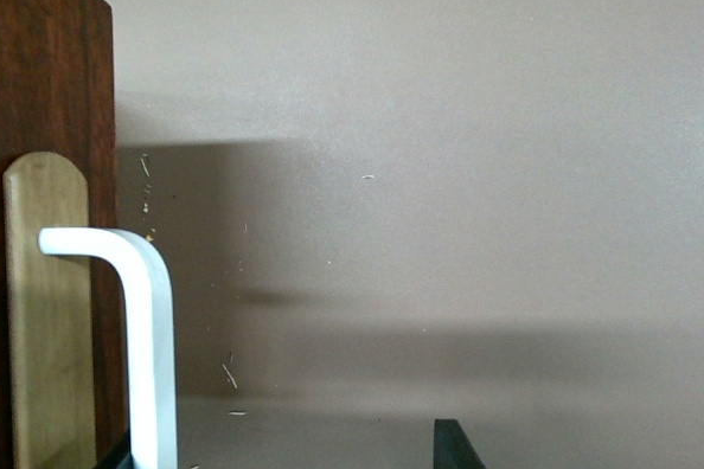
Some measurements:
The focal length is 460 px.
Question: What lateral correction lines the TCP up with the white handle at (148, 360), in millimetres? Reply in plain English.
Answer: Roughly 36 millimetres to the left for the white handle at (148, 360).

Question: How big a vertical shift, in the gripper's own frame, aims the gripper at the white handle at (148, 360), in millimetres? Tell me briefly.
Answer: Jog 39 millimetres up.

